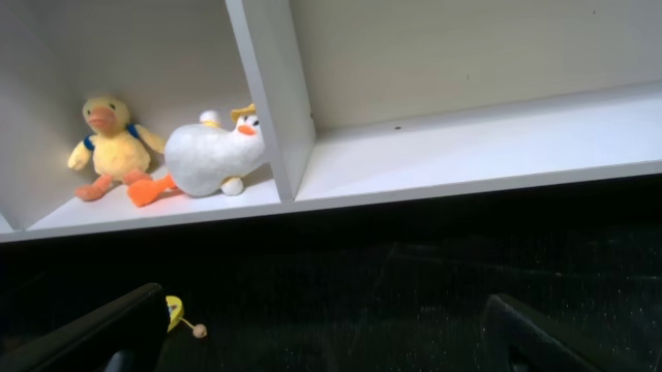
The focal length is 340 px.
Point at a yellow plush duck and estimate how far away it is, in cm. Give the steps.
Location: (120, 159)
Endpoints: (105, 192), (128, 110)
Span in the image = √((128 - 105)² + (192 - 110)²) = 85 px
True span ≈ 11.4 cm
Depth = focal length × true span / span in the image = 340 × 11.4 / 85 = 45.6 cm
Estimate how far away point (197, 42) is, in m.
0.435
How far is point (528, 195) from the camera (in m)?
0.405
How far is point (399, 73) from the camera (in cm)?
45.5
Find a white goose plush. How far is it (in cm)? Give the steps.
Location: (214, 155)
Endpoints: (189, 126), (200, 195)
Span in the image = √((200 - 189)² + (195 - 126)²) = 70 px
True span ≈ 7.3 cm
Depth = focal length × true span / span in the image = 340 × 7.3 / 70 = 35.5 cm
